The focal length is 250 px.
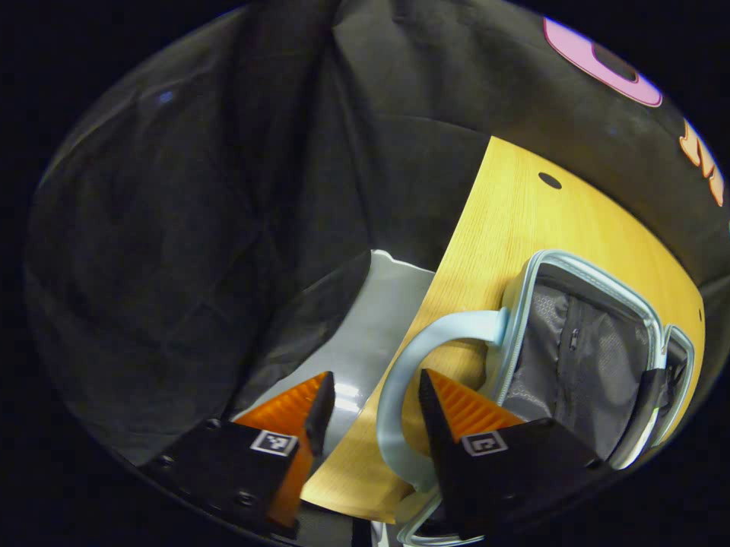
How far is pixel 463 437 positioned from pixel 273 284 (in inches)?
24.07

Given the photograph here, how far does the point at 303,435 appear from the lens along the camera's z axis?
66mm

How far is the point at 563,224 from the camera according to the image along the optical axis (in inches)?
11.37

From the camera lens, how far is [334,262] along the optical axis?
79.0 cm

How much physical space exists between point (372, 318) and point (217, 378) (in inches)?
23.46

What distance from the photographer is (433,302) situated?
22.0 cm

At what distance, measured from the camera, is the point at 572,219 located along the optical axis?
0.974 feet

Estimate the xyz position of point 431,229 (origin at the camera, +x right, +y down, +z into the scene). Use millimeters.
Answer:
(215, -163, 760)

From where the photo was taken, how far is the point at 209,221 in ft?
1.052

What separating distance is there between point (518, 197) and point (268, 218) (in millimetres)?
471

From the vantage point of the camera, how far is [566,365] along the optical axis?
14.0cm

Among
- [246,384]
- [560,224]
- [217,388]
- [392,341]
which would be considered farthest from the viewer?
[392,341]

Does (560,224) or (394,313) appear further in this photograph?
(394,313)

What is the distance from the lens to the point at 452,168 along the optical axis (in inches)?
21.32

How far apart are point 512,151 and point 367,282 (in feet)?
2.403

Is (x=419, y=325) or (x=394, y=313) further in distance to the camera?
(x=394, y=313)

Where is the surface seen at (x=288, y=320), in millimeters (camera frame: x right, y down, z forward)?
(-256, 178, 770)

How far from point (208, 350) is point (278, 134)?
0.516 metres

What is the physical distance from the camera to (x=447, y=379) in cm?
11.5

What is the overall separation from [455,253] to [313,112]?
17.32 inches

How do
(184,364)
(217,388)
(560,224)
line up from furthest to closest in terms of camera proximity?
1. (217,388)
2. (184,364)
3. (560,224)

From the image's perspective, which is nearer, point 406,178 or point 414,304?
point 406,178

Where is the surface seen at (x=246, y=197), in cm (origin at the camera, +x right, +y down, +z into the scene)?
(-21.3, -15.5, 38.0)
